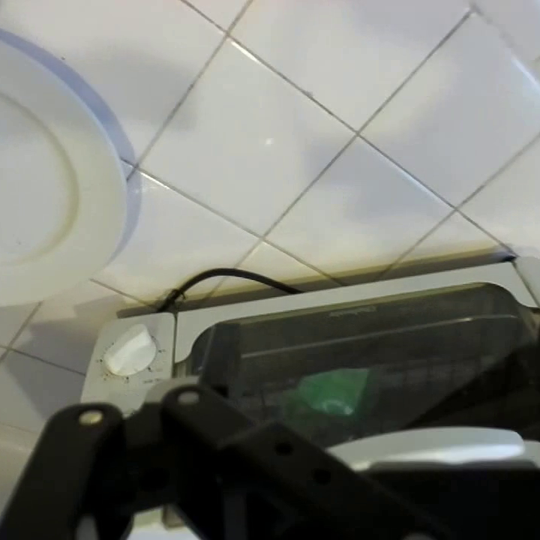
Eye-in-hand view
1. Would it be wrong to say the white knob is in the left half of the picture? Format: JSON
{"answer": "no"}
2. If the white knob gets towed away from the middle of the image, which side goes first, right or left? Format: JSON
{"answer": "left"}
